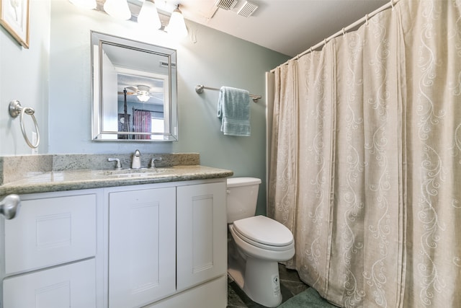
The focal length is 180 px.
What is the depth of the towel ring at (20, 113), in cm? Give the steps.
Edges: (11, 101), (38, 147)
Physical size ≈ 22.8 cm
Size in pixels = sqrt((38 - 11)^2 + (147 - 101)^2) = 53 px
Distance from the camera = focal length * physical size / size in pixels = 180 * 22.8 / 53 = 77.4 cm
